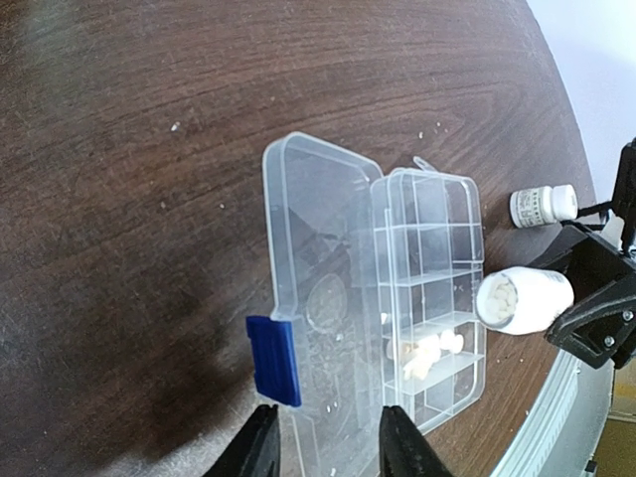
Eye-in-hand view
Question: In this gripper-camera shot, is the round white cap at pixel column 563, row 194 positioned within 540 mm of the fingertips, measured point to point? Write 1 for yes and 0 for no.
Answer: 1

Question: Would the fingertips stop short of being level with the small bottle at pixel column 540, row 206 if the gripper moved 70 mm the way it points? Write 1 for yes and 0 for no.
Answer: 1

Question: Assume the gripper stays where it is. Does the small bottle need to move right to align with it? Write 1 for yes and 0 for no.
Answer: 0

